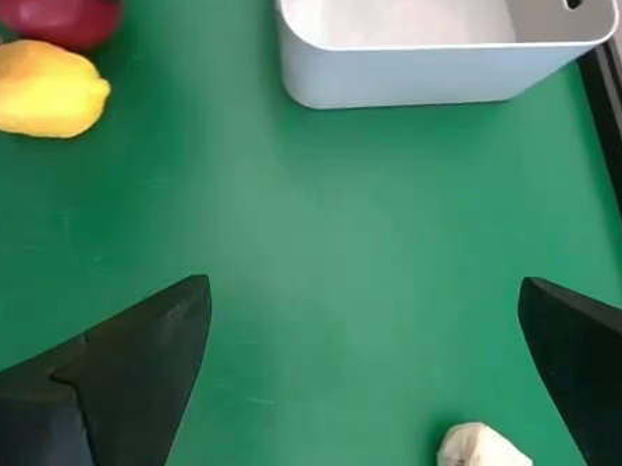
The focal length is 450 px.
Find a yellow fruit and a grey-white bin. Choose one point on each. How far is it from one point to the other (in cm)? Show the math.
Yellow fruit: pixel (38, 91), depth ≈ 23.4 cm
Grey-white bin: pixel (402, 35), depth ≈ 32.5 cm
Offset in the image plane ≈ 21.6 cm
Depth offset = 32.5 − 23.4 = 9.1 cm
Straight-line distance = √(offset in the image plane² + depth offset²) = √(21.6² + 9.1²) = 23.4 cm
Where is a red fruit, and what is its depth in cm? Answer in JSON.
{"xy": [56, 14], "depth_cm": 24.0}
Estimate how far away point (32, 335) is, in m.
0.243
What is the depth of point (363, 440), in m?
0.260
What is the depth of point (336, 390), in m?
0.264
